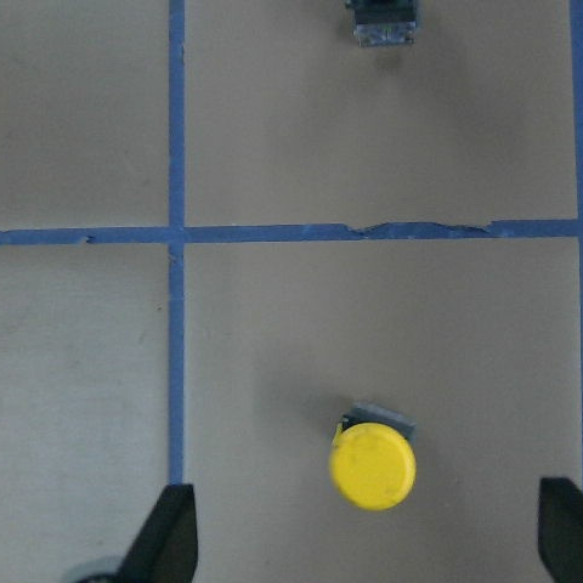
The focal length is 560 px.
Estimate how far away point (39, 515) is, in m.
0.355
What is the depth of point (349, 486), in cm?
27.2
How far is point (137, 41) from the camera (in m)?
0.351
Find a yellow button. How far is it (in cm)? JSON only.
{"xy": [372, 458], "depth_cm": 27.1}
